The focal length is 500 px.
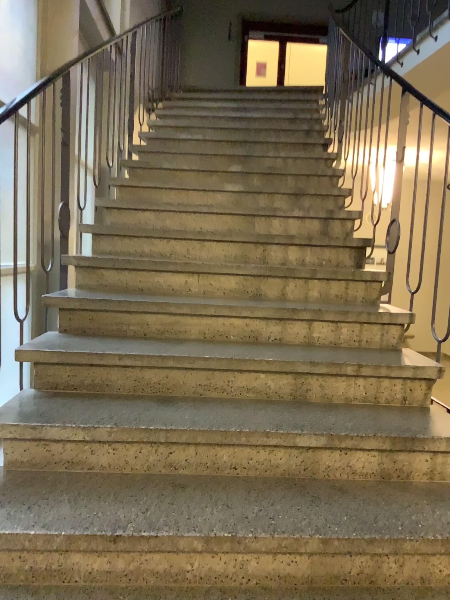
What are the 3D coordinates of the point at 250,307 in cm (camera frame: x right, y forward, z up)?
(12, 227, -6)

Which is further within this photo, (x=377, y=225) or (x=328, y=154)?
(x=328, y=154)

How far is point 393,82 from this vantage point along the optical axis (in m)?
2.64

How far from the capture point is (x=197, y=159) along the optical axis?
3762 mm

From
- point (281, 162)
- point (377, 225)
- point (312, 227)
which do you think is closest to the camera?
point (377, 225)

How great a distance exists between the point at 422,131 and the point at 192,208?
1.36 meters

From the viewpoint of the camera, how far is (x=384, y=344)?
2.16 meters

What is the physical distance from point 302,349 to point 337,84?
2.72 metres

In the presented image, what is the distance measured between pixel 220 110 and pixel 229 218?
92.3 inches

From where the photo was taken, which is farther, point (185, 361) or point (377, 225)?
point (377, 225)

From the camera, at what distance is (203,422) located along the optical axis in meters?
1.63

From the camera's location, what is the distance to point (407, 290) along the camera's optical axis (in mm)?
2297

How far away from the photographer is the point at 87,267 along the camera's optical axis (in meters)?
2.53

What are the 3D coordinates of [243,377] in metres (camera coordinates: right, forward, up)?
(0.08, 1.91, -0.32)

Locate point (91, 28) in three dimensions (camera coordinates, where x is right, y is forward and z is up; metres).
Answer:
(-0.85, 3.21, 1.71)

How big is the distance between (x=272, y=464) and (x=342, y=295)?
103 centimetres

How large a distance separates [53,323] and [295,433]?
1.21 m

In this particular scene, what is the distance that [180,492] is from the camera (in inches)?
58.4

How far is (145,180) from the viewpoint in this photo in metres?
3.39

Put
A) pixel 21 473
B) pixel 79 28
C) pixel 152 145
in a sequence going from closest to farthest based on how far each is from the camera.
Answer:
1. pixel 21 473
2. pixel 79 28
3. pixel 152 145

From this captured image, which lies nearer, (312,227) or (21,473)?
(21,473)

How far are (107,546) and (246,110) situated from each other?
14.2ft

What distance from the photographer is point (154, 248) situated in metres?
2.69
